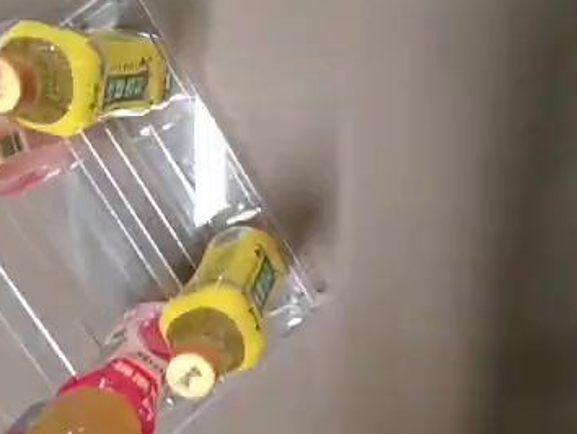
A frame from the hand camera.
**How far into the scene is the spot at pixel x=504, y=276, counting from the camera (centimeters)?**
About 54.6 cm.

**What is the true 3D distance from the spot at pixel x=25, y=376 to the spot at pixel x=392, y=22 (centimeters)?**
About 48.1 cm.

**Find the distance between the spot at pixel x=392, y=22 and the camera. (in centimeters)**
About 50.5 cm.

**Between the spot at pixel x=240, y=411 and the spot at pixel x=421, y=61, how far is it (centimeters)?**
About 36.1 cm.

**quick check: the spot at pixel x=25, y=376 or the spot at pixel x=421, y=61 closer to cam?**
The spot at pixel x=421, y=61.

